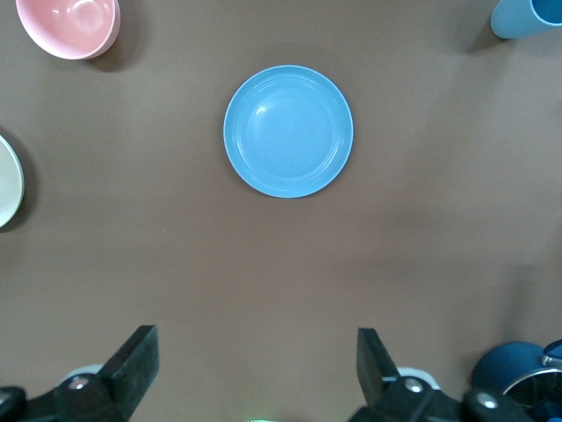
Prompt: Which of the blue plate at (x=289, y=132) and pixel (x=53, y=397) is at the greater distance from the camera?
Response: The blue plate at (x=289, y=132).

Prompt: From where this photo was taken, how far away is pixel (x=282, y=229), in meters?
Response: About 0.579 meters.

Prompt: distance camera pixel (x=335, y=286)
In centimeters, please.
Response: About 59.9 centimeters.

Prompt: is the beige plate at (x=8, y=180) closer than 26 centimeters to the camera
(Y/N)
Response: N.

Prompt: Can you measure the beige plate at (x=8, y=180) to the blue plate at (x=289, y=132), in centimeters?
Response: About 47.3 centimeters.

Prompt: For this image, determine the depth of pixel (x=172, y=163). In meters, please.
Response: About 0.560 meters.

